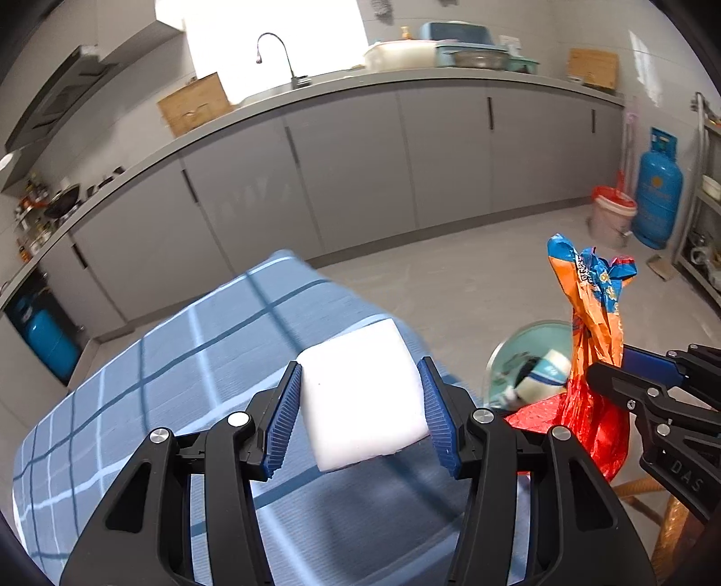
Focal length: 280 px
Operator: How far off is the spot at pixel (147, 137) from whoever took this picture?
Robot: 108.2 centimetres
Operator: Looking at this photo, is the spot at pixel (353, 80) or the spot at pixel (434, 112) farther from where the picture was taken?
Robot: The spot at pixel (434, 112)
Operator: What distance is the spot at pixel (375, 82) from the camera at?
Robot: 77.6 centimetres
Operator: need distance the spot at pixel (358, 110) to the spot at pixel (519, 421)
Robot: 103.7 centimetres
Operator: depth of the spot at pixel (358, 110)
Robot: 84.8 centimetres
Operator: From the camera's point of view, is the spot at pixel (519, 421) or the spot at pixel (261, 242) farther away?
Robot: The spot at pixel (261, 242)
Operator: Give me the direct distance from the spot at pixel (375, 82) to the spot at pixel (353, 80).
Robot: 7.8 centimetres
